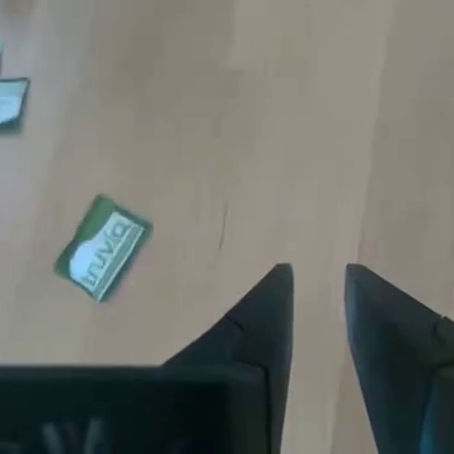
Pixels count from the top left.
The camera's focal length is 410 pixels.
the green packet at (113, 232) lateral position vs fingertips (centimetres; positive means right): -10.3
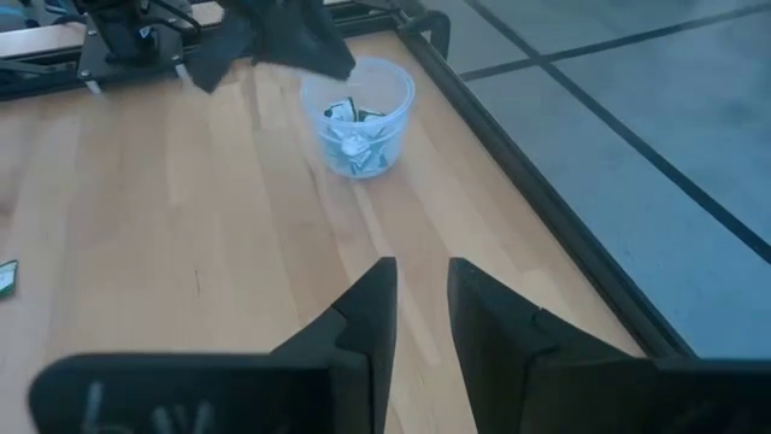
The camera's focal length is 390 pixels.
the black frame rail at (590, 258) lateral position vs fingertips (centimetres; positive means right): +16.6
